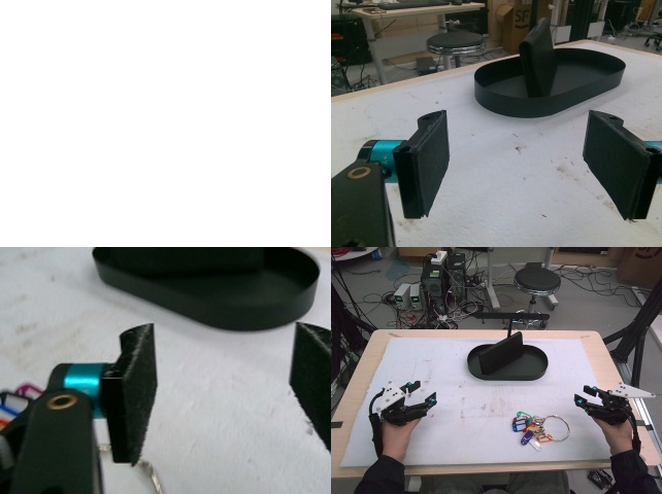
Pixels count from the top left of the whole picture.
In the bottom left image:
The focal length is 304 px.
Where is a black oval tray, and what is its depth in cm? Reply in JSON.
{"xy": [218, 313], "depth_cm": 27.9}
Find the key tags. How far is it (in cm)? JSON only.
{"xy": [2, 408], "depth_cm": 22.3}
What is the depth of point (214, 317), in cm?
28.4
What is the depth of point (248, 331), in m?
0.28
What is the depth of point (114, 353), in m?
0.28
